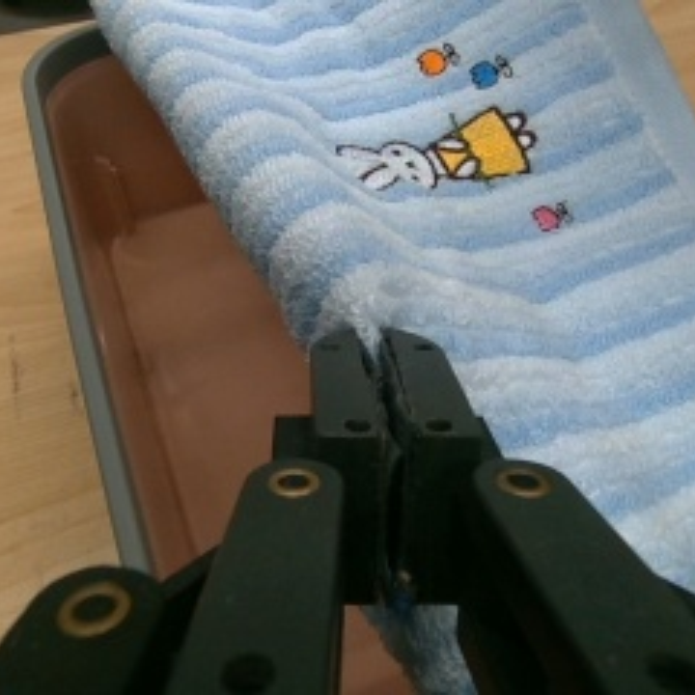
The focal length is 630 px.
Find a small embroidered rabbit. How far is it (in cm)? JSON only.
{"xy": [479, 152], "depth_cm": 18.2}
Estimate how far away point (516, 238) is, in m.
0.17
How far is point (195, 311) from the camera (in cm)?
26.4
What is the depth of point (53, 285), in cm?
27.6
